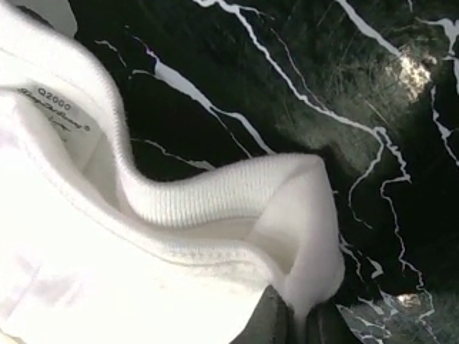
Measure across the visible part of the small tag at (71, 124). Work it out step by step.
Physical size ≈ 2.1 cm
Edges: (42, 87), (94, 153)
Apparent size = √((94 - 42)² + (153 - 87)²) = 84 px
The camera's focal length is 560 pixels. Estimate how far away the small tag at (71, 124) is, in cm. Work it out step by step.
Distance from the camera = focal length · physical size / apparent size = 560 · 2.1 / 84 = 14.0 cm
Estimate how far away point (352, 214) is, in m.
0.13
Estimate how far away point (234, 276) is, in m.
0.15
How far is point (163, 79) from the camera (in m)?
0.13
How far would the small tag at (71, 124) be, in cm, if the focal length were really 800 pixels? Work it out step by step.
Distance from the camera = focal length · physical size / apparent size = 800 · 2.1 / 84 = 20.0 cm
